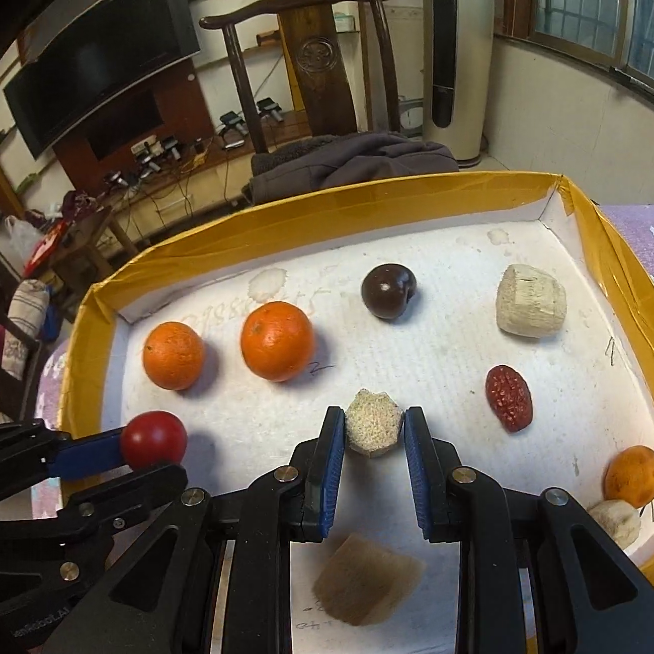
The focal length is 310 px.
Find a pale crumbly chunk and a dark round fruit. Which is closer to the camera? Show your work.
Pale crumbly chunk: pixel (375, 423), depth ≈ 11.4 cm
Dark round fruit: pixel (390, 291), depth ≈ 14.1 cm
Depths: 11.4 < 14.1
Closer: pale crumbly chunk
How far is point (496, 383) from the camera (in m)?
0.125
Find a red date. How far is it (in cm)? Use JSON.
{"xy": [509, 398], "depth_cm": 12.0}
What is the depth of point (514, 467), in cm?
11.8
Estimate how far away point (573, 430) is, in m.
0.123
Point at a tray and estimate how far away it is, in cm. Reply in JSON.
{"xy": [323, 212], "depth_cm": 15.3}
